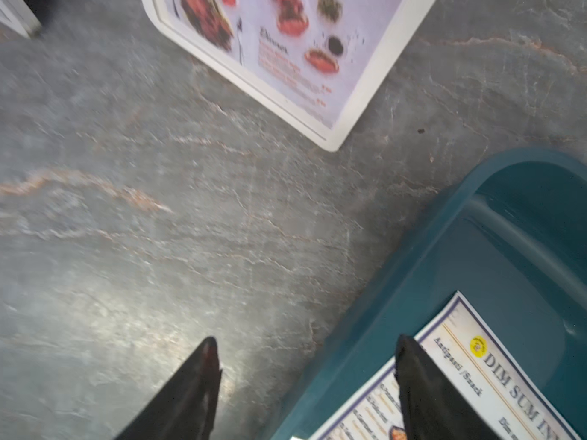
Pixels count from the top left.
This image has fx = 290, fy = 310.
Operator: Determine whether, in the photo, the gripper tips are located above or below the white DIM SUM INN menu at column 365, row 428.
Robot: Above.
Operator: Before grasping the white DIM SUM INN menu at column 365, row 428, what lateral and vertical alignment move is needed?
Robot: 0.040 meters right, 0.136 meters down.
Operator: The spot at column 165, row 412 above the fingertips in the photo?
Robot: No.
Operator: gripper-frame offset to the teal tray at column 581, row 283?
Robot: 0.203 meters right, 0.064 meters down, 0.101 meters forward.
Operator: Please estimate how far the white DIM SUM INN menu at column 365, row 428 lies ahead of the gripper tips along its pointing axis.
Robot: 0.047 meters.
